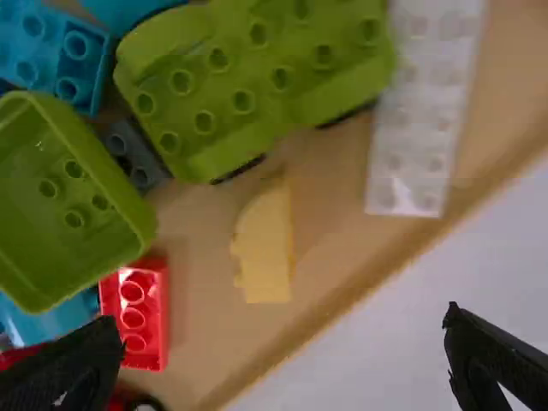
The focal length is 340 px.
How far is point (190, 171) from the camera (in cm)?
13.2
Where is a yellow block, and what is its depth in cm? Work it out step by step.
Pixel: (266, 243)
Opposite edges: (231, 243), (292, 240)
Span in pixels = sqrt((292 - 231)**2 + (243 - 240)**2) = 61 px
True span ~ 2.6 cm
Distance = focal length * true span / span in pixels = 340 * 2.6 / 61 = 14.5 cm
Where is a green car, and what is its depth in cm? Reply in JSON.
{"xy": [247, 77], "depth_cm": 12.2}
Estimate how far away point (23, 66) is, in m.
0.131
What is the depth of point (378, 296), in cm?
17.7
